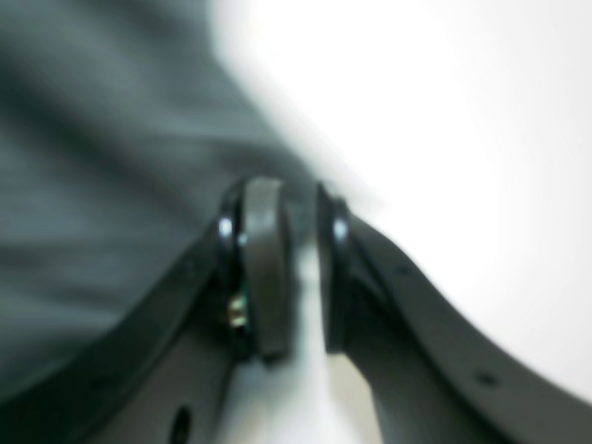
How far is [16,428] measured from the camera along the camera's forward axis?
4.7cm

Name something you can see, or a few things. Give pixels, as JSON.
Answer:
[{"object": "bare table", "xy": [528, 158]}, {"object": "t-shirt", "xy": [7, 158]}]

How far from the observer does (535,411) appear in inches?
1.99

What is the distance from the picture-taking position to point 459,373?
0.057 meters

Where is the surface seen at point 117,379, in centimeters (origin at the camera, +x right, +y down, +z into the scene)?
(-2.5, 2.2, 5.6)

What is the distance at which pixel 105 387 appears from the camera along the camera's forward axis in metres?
0.055

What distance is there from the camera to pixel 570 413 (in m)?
0.050

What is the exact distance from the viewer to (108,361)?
6.0 cm

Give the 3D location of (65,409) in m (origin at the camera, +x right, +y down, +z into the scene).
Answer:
(-0.029, 0.024, 0.051)

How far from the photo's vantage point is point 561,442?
4.5cm

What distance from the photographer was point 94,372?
5.7cm
